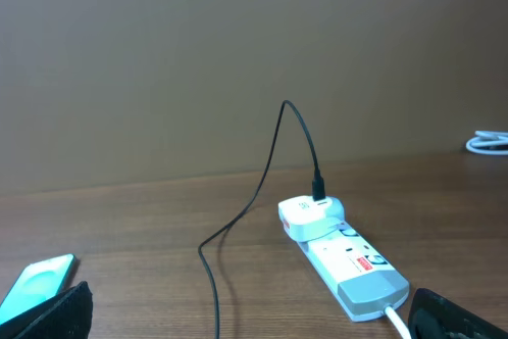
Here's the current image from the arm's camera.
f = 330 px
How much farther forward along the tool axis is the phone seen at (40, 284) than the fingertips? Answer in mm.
Approx. 242 millimetres

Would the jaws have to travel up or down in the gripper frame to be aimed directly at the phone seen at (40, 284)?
Down

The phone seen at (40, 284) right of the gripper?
Nope

